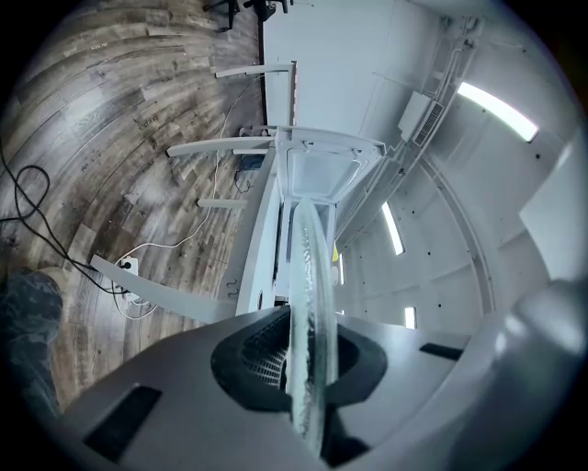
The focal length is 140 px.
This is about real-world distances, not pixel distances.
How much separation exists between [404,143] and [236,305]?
3492 mm

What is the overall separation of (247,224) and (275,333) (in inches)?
11.08

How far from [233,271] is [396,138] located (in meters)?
3.716

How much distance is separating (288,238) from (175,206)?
2.705 feet

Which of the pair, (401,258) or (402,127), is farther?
(401,258)

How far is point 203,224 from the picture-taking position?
1112 mm

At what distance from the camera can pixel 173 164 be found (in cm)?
66.2

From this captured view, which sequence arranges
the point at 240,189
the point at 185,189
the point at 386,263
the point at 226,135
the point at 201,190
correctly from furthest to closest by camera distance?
1. the point at 386,263
2. the point at 240,189
3. the point at 226,135
4. the point at 201,190
5. the point at 185,189

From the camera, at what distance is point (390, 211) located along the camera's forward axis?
8.013 feet

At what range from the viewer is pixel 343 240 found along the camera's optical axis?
16.802ft

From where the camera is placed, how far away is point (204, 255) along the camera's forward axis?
3.782 ft

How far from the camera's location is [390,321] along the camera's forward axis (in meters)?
2.771

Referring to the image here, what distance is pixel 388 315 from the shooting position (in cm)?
288.7

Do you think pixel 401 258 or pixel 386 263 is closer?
pixel 401 258

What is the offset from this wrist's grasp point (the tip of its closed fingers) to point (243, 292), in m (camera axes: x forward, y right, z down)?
(0.121, -0.096, 0.046)

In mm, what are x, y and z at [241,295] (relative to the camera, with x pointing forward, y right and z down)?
(227, -93, 105)

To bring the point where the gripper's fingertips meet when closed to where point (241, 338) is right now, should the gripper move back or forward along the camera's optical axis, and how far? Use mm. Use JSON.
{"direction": "back", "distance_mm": 49}

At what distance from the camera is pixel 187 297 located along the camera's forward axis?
0.771ft

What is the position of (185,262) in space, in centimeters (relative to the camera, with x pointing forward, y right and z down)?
(89.4, -82.7, 19.9)

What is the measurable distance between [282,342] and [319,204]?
1.879ft

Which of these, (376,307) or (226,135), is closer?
(226,135)

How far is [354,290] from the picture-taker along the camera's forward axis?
184.23 inches

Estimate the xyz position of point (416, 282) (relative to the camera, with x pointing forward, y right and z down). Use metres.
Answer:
(2.264, 2.584, 0.970)

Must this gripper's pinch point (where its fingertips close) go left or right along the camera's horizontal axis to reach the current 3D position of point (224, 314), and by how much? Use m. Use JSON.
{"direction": "left", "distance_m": 0.138}

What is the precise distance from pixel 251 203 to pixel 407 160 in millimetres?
3257

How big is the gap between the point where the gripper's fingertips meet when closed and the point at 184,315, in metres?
0.275

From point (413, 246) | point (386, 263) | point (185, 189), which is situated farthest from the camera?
point (386, 263)
